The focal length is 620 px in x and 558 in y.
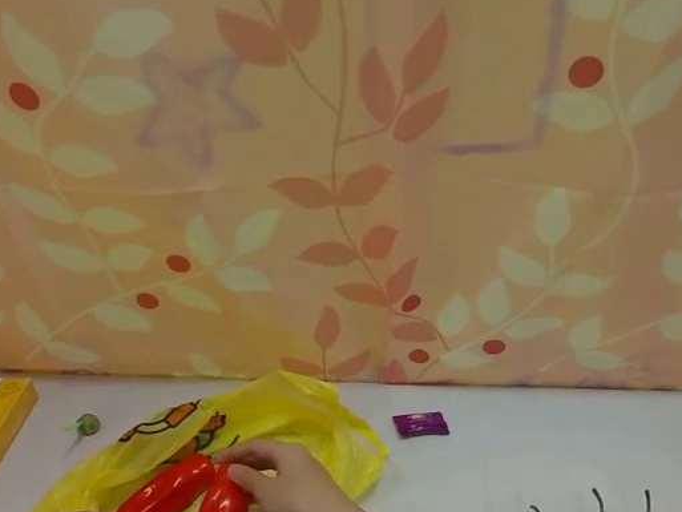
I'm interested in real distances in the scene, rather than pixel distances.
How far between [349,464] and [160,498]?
19.0cm

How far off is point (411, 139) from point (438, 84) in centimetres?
5.1

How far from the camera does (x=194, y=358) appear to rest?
709mm

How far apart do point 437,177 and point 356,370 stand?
0.287 metres

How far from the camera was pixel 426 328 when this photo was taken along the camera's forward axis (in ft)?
2.244

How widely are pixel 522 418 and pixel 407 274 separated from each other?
0.242 metres

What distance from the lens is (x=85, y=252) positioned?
61.0 cm

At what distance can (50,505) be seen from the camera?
0.541 metres

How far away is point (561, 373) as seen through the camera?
725mm

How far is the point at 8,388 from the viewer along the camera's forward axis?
68.9 centimetres

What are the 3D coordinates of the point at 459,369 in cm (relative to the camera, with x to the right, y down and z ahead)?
(13.9, 14.8, 72.4)

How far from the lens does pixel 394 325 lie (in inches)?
26.70

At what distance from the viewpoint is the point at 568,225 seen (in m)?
0.583

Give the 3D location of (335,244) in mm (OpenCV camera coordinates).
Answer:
(-6, -11, 628)

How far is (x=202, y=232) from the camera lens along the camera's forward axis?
1.939ft

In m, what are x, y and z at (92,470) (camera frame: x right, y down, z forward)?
(-0.237, 0.224, 0.555)
